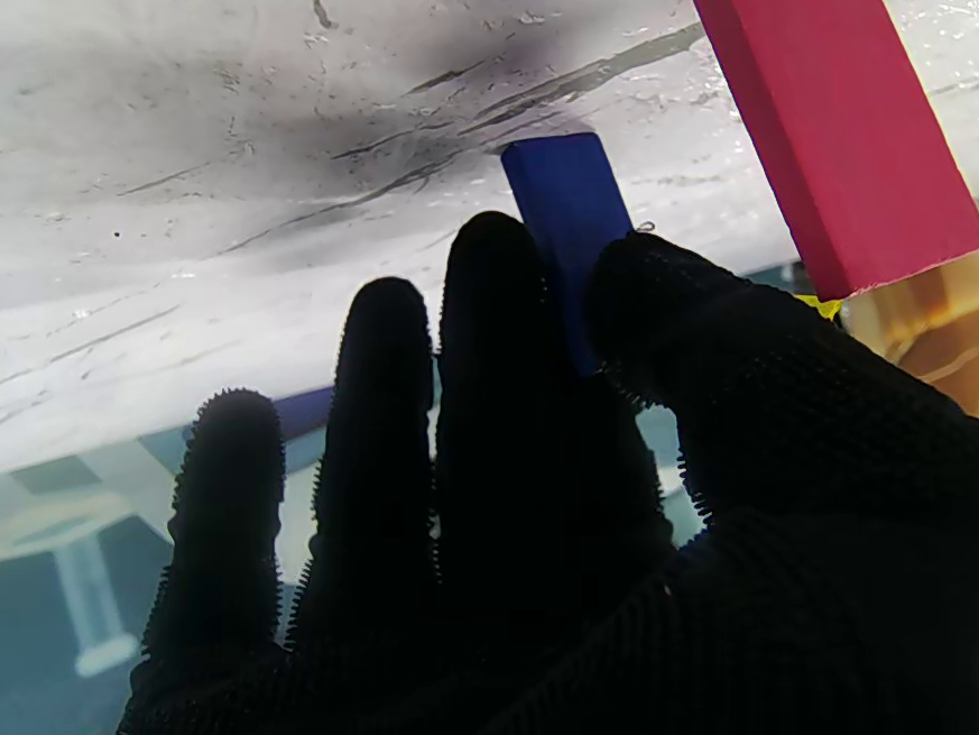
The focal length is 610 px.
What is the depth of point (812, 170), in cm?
6.9
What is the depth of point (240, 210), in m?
0.095
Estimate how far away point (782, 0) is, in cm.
7.0
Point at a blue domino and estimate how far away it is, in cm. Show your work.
Pixel: (563, 191)
Edges: (545, 260), (633, 227)
Span in the image = √((633 - 545)² + (260 - 227)²) = 94 px
Actual span ≈ 1.7 cm
Distance from the camera = focal length × actual span / span in the image = 610 × 1.7 / 94 = 11.0 cm
